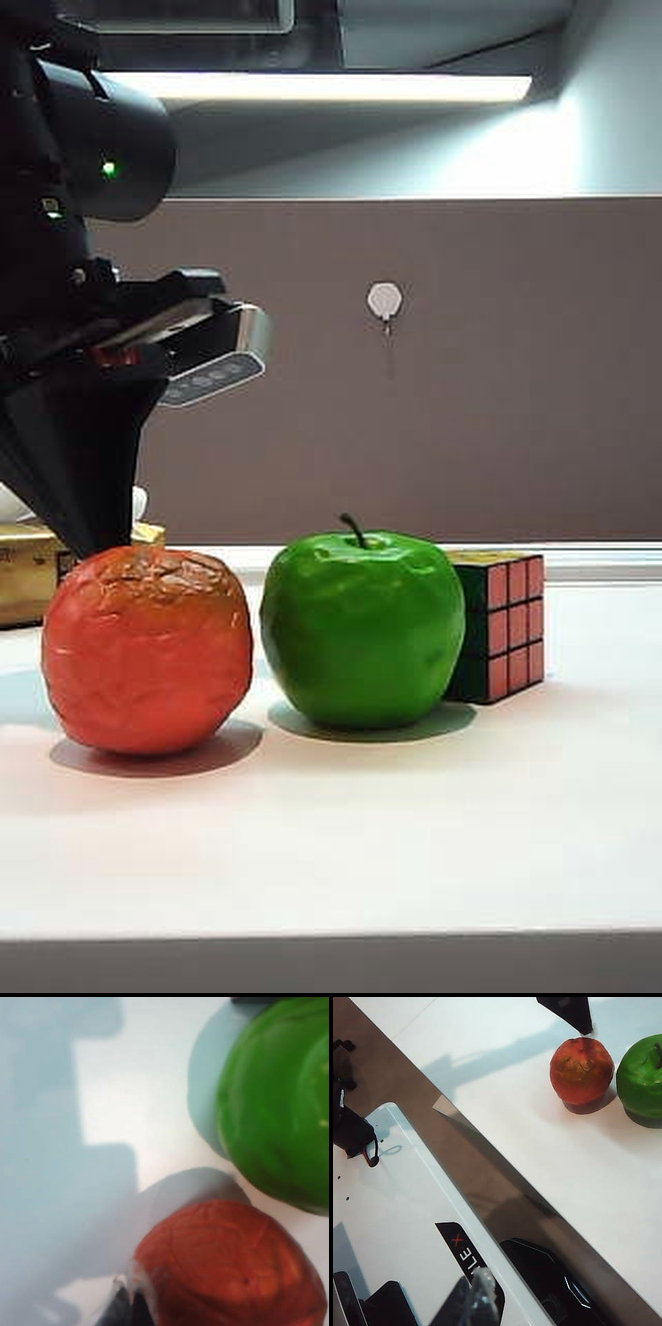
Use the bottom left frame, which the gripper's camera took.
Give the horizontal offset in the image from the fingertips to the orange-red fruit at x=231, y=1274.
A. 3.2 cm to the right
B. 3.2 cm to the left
A
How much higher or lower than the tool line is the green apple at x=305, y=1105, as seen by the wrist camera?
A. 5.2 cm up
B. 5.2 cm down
A
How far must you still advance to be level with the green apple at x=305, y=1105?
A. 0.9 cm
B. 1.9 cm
B
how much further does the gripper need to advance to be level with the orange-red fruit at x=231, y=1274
1.4 cm
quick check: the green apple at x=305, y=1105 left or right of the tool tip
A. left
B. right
B
